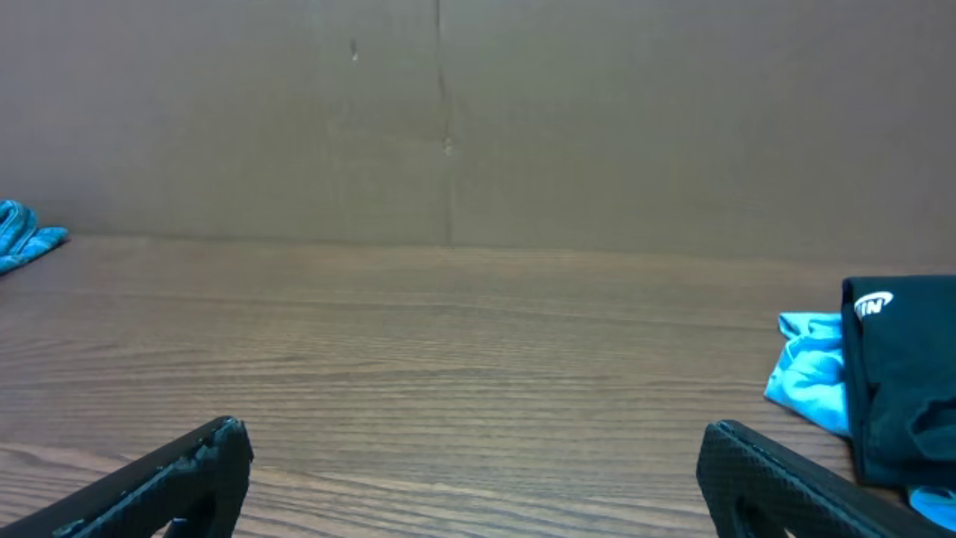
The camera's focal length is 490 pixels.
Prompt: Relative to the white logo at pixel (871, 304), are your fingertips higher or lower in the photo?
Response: lower

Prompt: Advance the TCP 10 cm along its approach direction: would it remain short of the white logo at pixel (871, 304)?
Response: yes

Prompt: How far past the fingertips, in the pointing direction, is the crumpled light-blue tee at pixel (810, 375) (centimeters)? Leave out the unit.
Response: 22.3

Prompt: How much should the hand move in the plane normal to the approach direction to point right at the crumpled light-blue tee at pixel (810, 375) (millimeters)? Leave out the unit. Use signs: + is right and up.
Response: 250, -152

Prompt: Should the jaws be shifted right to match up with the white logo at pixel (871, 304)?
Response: yes

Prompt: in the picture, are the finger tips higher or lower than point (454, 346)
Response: lower

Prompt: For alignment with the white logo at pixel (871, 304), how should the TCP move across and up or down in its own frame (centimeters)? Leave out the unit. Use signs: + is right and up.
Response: 29.0, -9.9

